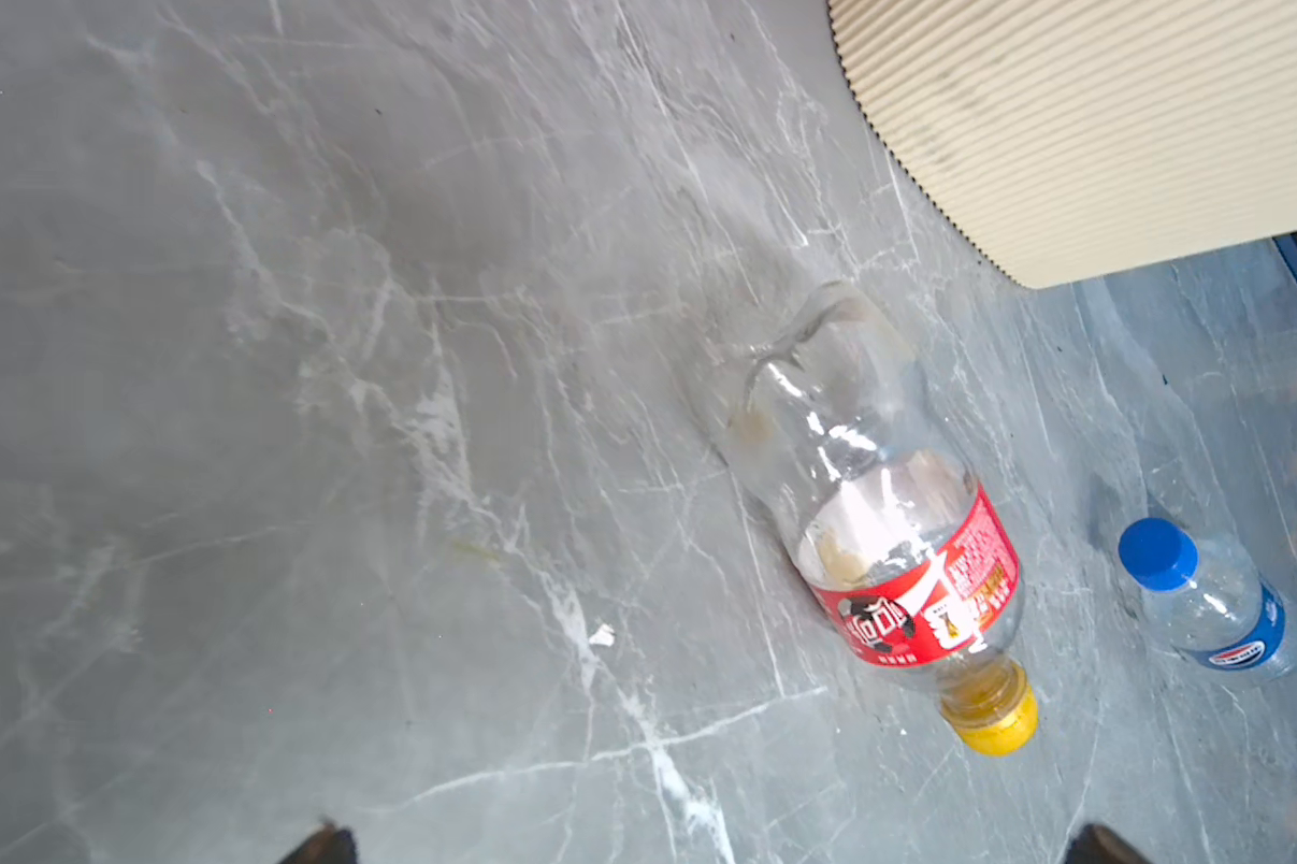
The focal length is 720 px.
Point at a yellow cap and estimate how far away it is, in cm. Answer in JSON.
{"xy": [1000, 736], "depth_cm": 24.3}
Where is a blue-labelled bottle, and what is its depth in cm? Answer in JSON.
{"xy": [1215, 616], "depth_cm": 35.9}
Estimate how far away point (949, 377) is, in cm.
31.6
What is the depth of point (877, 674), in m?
0.268
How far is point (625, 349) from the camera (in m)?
0.215
